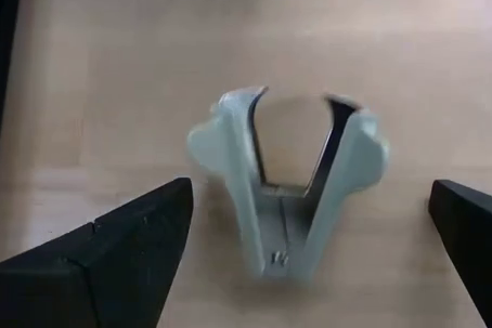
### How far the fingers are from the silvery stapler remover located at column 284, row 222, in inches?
0.5

